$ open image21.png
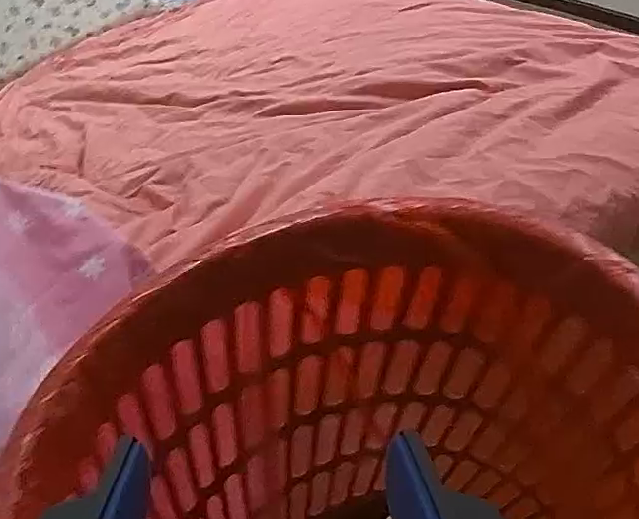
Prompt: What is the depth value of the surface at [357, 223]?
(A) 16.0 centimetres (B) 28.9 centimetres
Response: B

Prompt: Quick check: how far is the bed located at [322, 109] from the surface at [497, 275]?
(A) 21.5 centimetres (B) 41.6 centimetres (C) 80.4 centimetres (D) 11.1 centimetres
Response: C

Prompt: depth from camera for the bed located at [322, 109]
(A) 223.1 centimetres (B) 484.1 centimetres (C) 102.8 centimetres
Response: C

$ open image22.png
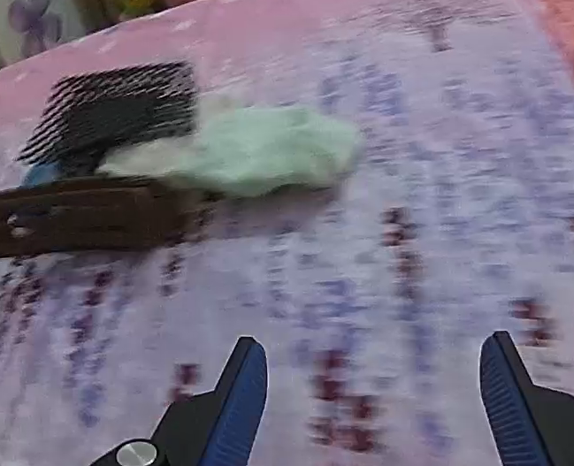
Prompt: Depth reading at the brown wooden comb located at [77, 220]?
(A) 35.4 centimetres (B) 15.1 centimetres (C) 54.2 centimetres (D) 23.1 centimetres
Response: D

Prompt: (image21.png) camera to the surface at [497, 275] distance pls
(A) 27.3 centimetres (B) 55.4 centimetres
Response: A

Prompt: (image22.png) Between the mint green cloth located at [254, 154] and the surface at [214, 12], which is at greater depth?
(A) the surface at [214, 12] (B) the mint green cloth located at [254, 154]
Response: A

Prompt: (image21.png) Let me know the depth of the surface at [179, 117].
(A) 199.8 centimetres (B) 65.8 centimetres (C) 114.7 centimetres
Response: C

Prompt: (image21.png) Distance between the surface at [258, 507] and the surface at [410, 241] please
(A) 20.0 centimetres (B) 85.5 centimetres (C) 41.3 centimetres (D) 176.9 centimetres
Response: A

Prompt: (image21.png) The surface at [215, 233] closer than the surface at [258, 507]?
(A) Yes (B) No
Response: B

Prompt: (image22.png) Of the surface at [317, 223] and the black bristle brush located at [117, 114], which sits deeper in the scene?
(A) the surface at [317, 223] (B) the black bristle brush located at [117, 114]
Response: B

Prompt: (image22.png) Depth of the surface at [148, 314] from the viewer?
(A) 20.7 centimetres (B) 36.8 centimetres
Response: A

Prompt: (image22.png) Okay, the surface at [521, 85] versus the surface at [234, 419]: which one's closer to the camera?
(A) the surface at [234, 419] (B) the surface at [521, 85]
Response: A

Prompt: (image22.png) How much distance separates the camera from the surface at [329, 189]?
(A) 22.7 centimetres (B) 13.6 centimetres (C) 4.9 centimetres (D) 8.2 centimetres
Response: A

